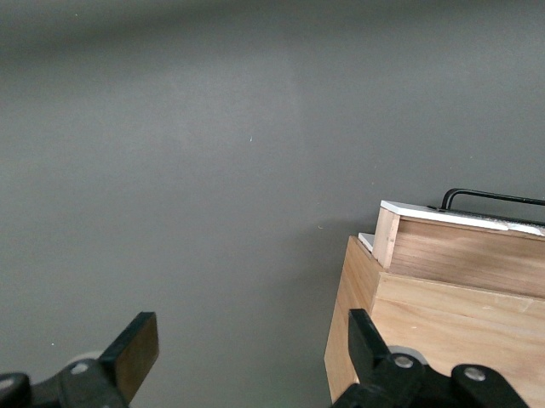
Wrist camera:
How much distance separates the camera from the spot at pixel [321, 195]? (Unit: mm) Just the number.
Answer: 599
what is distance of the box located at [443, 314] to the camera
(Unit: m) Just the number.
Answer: 0.407
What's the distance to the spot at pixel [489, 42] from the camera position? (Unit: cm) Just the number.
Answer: 55.1
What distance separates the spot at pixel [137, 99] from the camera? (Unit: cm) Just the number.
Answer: 58.4
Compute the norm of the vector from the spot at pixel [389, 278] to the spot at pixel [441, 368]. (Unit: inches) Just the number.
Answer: 5.5
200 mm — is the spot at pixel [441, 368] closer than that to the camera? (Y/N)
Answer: N
